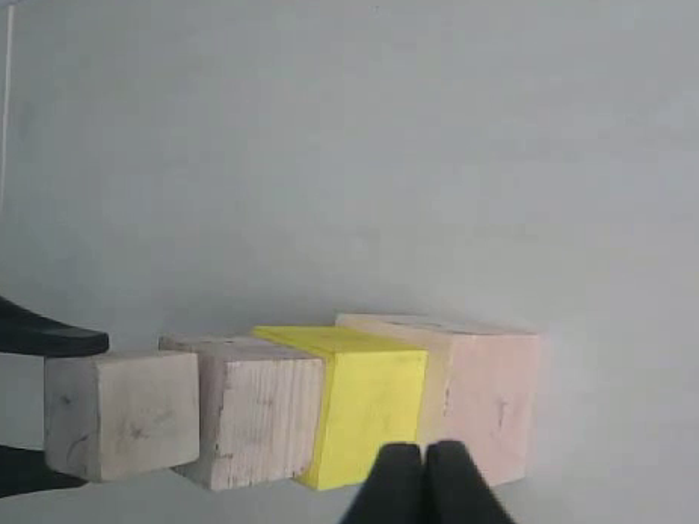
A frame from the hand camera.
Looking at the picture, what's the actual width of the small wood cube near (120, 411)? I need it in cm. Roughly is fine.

roughly 6 centimetres

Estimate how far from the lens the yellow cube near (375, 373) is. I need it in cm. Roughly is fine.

I'd say 35 centimetres.

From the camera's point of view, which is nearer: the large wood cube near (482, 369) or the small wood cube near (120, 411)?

The small wood cube is closer.

